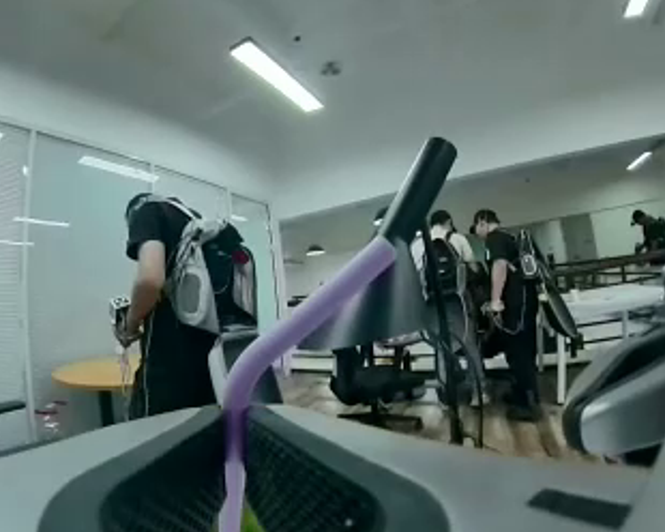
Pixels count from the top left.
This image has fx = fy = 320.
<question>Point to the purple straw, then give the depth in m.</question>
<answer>(279, 331), 0.09 m</answer>
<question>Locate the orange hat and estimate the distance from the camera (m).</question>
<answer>orange hat not found</answer>
